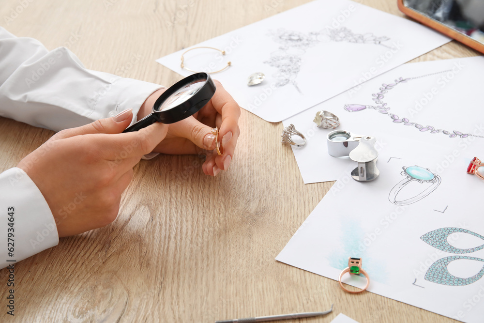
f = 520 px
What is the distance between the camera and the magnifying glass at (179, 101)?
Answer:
That's 44.1 centimetres.
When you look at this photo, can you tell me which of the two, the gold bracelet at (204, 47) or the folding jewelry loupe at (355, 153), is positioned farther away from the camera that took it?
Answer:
The gold bracelet is farther.
